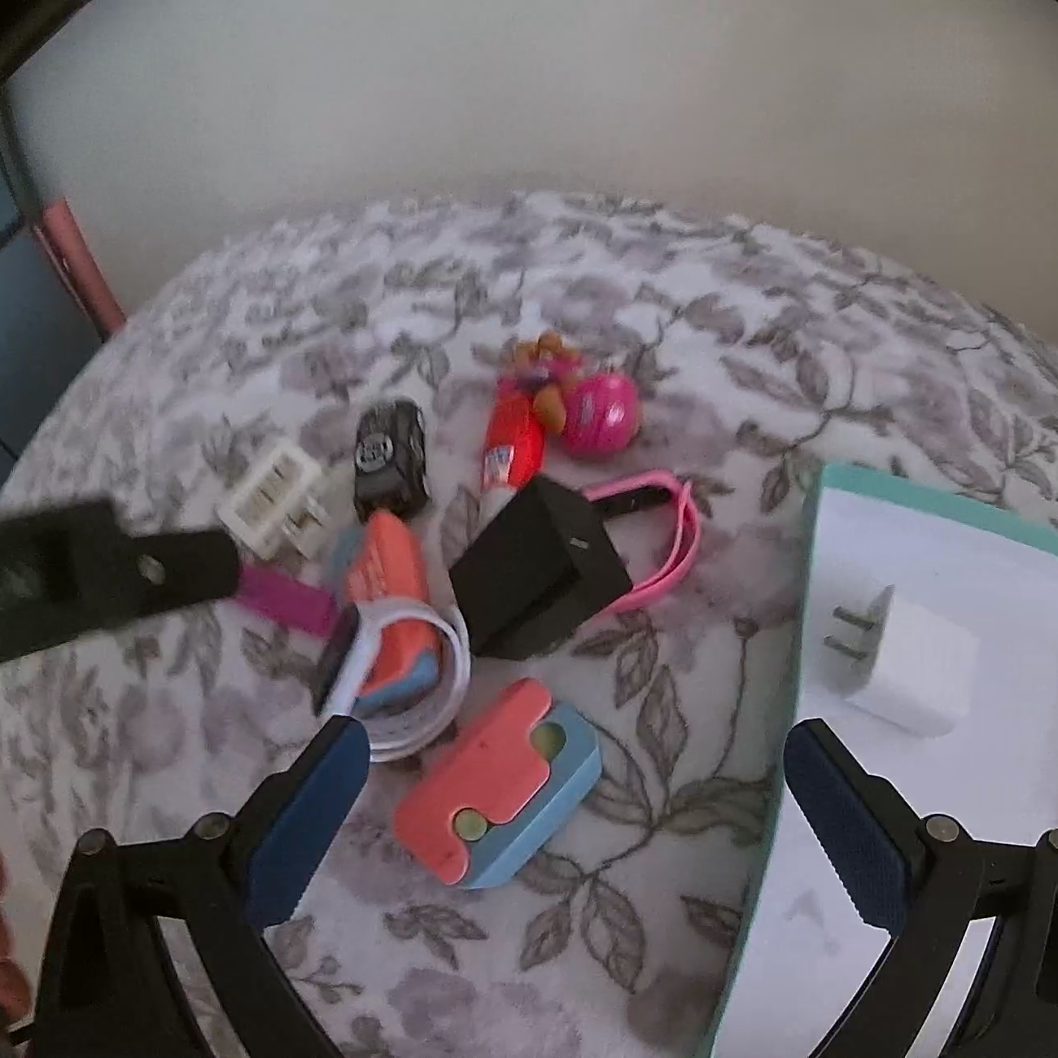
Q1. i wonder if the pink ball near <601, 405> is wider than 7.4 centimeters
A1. No

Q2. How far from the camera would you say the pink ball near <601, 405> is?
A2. ~18.8 centimeters

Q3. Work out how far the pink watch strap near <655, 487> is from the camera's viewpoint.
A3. ~18.6 centimeters

